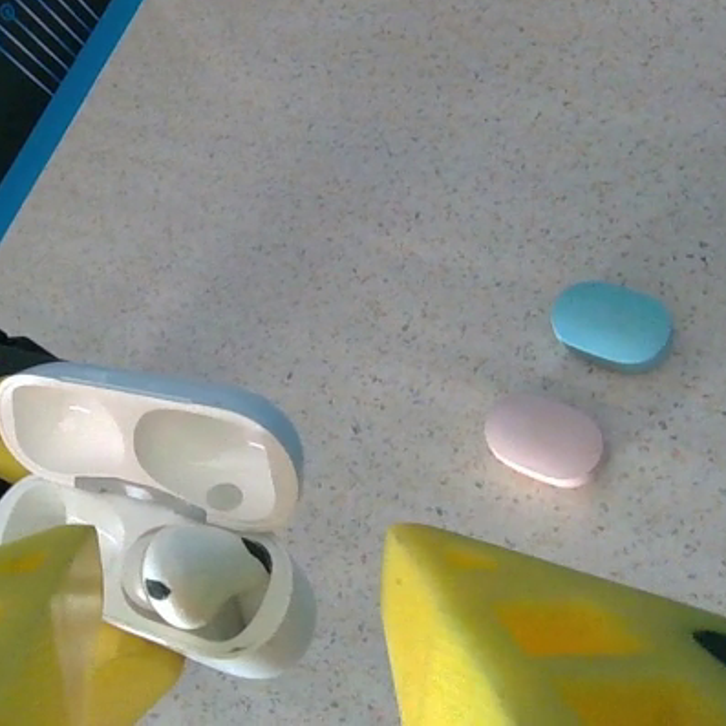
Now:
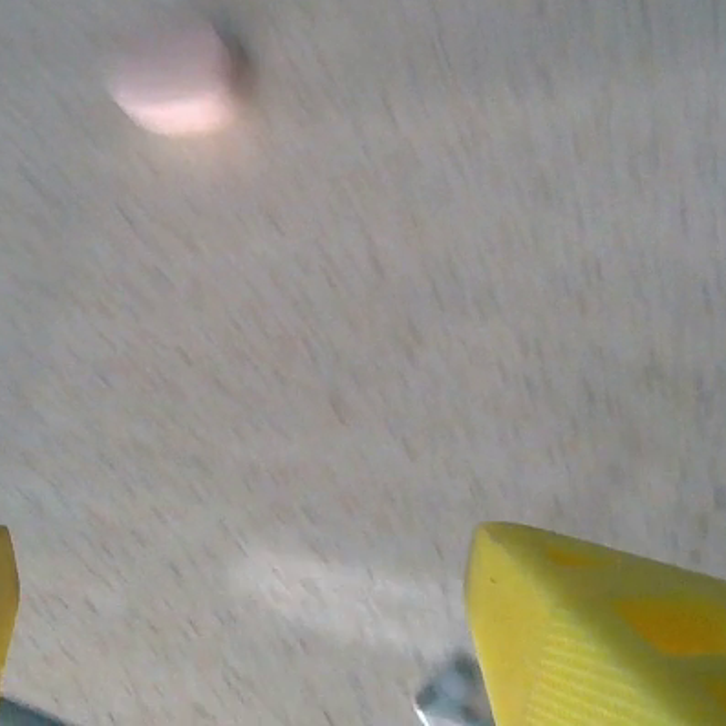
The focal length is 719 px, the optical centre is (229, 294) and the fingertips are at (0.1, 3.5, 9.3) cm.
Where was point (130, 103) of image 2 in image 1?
[489, 431]
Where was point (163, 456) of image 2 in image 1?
out of view
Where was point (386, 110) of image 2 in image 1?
[722, 560]
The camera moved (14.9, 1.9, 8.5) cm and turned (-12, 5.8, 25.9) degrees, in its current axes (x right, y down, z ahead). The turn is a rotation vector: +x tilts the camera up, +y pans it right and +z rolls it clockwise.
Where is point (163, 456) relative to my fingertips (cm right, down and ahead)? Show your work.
In image 1: out of view, so can't triangulate
Depth ≈ 32.8 cm
Right of the camera = (x - centre x) * depth / focal length = (163 - 229) * 32.8 / 719 = -3.0 cm
Down from the camera = (y - centre y) * depth / focal length = (456 - 294) * 32.8 / 719 = 7.4 cm
From the fingertips = (right, down, depth) - fingertips = (-3.0, 7.4, 32.8) - (0.1, 3.5, 9.3) = (-3.1, 3.9, 23.5) cm
Is that point where the fingertips would close? no
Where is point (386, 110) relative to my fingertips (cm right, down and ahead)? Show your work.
In image 1: (722, 560)
Lens distortion: small
With the camera's turn undone = (722, 560) rotated by (12, -5.8, -25.9) degrees = (642, 191)
Shift in x = 642 - 386 = 256 px
Pixels from centre = 642 - 229 = 413 px
Depth = (focal length * move right - pixels from centre * move ahead) / shift = (719 * 14.9 - 413 * 8.5) / 256 = (10713.1 - 3510.5) / 256 = 7202.6 / 256 = 28.1 cm
Right of the camera = (x - centre x) * depth / focal length = (386 - 229) * 28.1 / 719 = 6.1 cm
Down from the camera = (y - centre y) * depth / focal length = (110 - 294) * 28.1 / 719 = -7.2 cm
From the fingertips = (right, down, depth) - fingertips = (6.1, -7.2, 28.1) - (0.1, 3.5, 9.3) = (6.0, -10.7, 18.8) cm
Is that point where the fingertips would close? no
